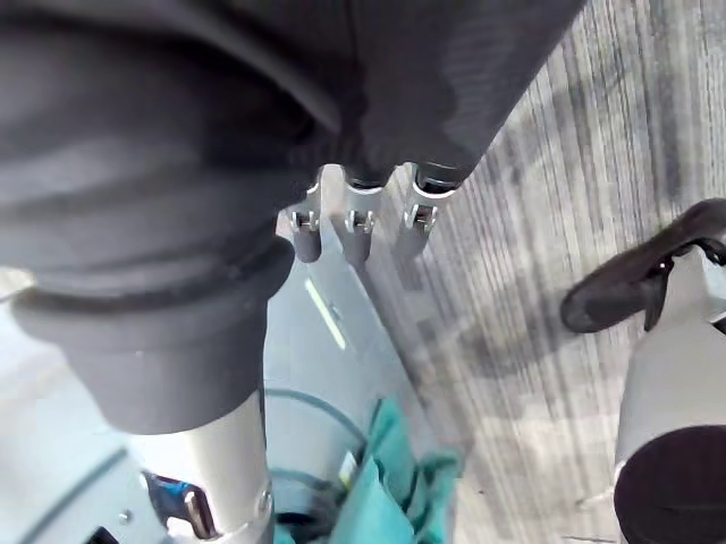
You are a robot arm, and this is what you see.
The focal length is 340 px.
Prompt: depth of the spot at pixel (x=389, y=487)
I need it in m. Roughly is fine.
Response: ~0.37 m

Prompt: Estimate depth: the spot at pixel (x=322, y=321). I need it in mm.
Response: ~366 mm

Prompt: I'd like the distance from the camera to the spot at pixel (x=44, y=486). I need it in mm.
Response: ~156 mm

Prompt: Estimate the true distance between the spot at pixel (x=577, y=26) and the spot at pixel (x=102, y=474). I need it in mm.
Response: ~479 mm

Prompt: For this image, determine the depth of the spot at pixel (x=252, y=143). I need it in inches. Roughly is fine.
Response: ~2 in

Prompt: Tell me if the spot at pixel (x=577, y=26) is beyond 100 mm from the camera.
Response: Yes

